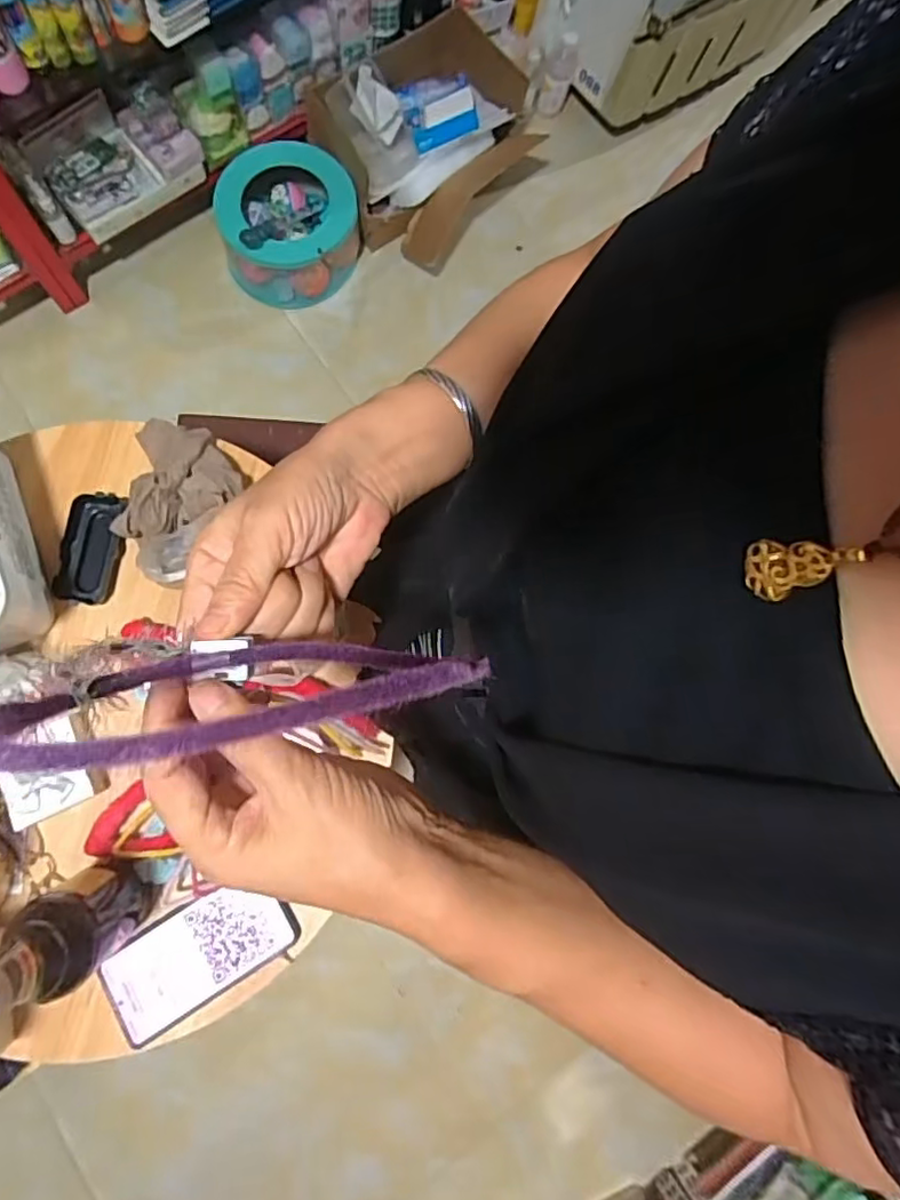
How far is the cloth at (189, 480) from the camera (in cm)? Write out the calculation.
Endpoints: (130, 484), (247, 484)
Physical span ≈ 11.5 cm
Span in the image = 247 - 130 = 117 px
Focal length ≈ 670 px
Depth = focal length · physical span / span in the image = 670 · 11.5 / 117 = 65.9 cm
